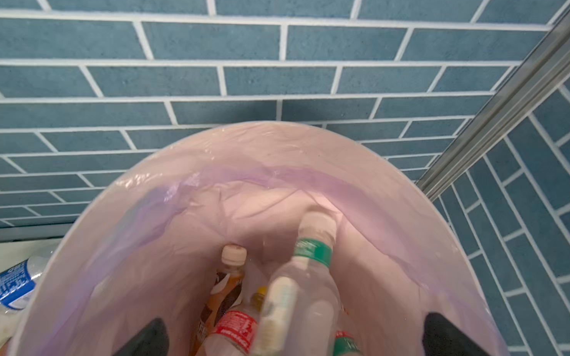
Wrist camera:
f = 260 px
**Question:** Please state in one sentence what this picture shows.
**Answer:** The picture shows several plastic bottles inside a round, bag-lined container, viewed from above.

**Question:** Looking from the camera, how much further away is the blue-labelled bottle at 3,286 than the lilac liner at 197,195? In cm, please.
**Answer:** 12.3 centimetres

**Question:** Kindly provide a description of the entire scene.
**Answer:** A round container lined with a pale pink and lilac plastic bag holds several plastic bottles, including a clear one with a green band near its cap. Another bottle with a blue label lies outside the container at the left. Behind the container are walls with a blue brick pattern, and a grey metallic strip runs along the right side.

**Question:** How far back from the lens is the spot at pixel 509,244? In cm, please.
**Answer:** 36.3 centimetres

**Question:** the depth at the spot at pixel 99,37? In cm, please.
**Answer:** 23.6 centimetres

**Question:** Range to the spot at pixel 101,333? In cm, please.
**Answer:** 16.9 centimetres

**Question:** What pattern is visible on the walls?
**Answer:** Blue bricks with pale joint lines

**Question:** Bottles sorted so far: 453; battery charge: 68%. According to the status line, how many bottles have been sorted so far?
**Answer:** A total of 453 bottles have been sorted so far.

